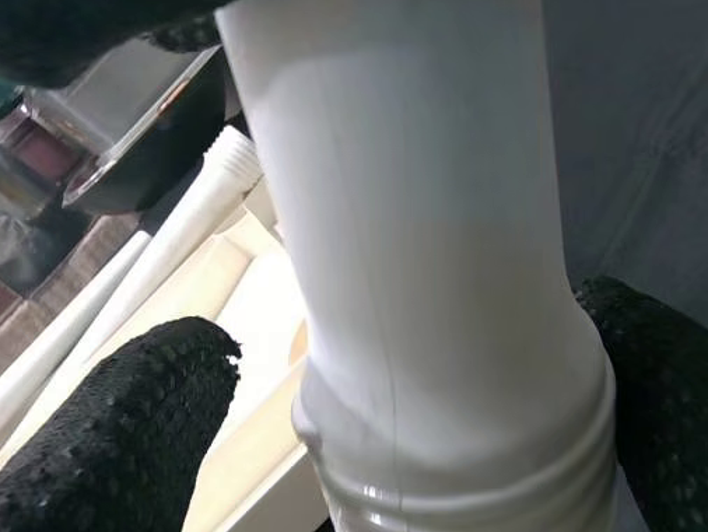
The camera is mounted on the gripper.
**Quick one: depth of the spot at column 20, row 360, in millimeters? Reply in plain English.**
The camera sees the spot at column 20, row 360 at a depth of 477 millimeters.

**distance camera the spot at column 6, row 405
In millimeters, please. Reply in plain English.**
Seen from the camera, the spot at column 6, row 405 lies at a depth of 462 millimeters.

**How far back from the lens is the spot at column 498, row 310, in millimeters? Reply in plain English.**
Measured from the camera, the spot at column 498, row 310 is 63 millimeters away.

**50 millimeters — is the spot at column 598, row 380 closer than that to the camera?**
no

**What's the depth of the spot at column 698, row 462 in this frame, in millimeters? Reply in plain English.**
The estimated depth of the spot at column 698, row 462 from the camera is 66 millimeters.

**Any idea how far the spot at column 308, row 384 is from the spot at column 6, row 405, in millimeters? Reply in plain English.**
The vector from the spot at column 308, row 384 to the spot at column 6, row 405 has a length of 487 millimeters.

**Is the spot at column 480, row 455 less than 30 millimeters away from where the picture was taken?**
no

